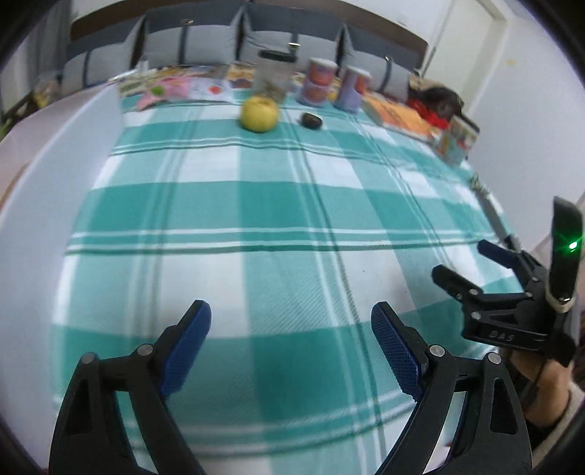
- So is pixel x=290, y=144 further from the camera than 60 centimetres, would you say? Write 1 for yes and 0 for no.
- 0
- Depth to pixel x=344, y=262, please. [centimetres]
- Roughly 22.1 centimetres.
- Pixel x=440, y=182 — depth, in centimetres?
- Roughly 38.9 centimetres.
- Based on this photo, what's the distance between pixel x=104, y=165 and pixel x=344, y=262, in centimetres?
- Roughly 35.3 centimetres.
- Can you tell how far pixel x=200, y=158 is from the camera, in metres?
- Roughly 0.273 metres.
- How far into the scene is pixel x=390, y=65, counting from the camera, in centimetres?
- Roughly 97.9 centimetres.
